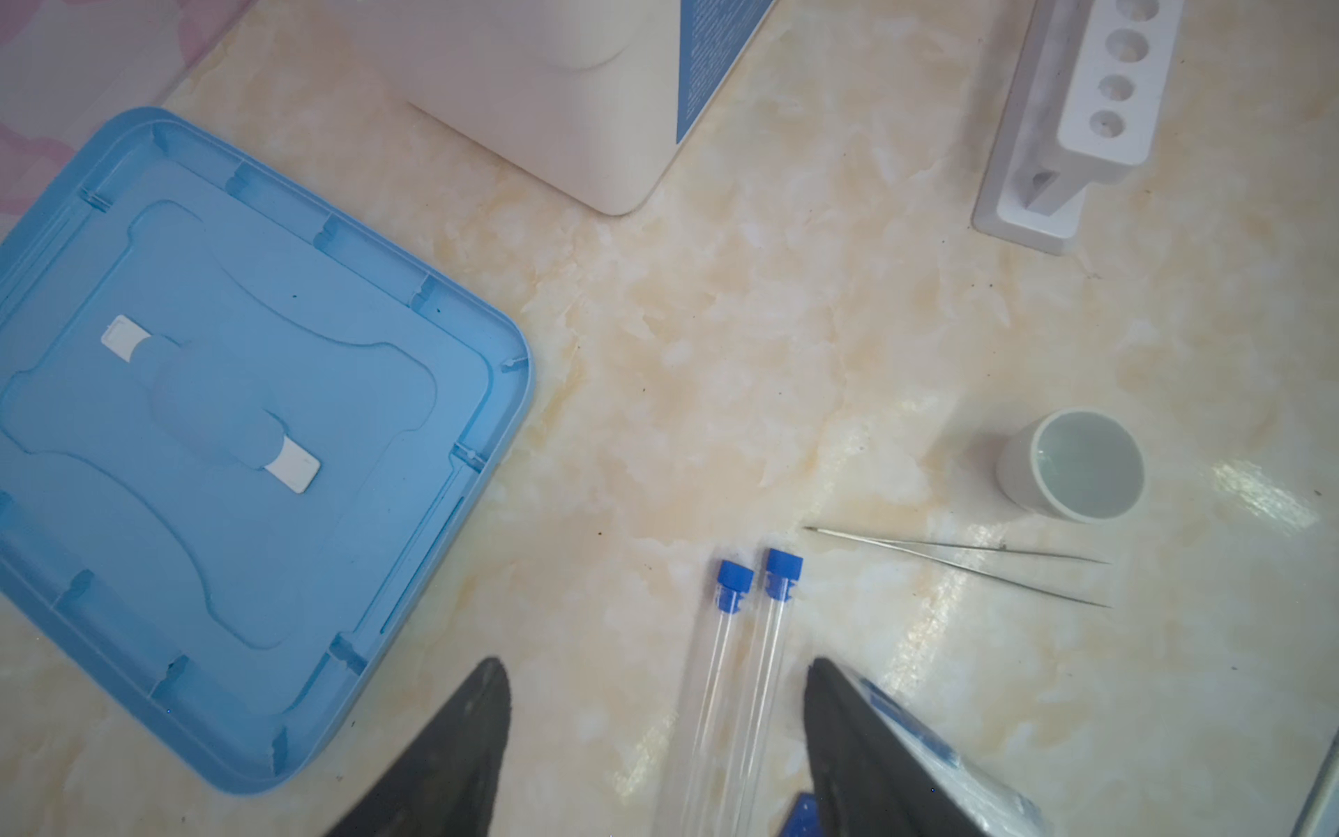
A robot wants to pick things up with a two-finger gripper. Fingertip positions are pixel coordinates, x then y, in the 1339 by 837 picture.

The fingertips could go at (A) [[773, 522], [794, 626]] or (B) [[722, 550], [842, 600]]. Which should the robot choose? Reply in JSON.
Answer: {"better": "A", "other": "blocked"}

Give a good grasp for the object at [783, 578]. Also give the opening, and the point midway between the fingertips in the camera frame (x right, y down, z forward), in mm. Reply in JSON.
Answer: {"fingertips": [[769, 510], [789, 641]], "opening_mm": 56, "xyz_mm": [61, 70, 222]}

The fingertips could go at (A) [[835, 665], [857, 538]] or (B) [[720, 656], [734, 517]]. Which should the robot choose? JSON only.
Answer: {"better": "B", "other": "misses"}

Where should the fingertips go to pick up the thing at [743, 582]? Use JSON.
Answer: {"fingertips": [[725, 628], [736, 544]]}

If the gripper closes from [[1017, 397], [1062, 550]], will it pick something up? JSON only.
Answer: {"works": true}

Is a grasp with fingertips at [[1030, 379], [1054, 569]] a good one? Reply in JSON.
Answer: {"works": true}

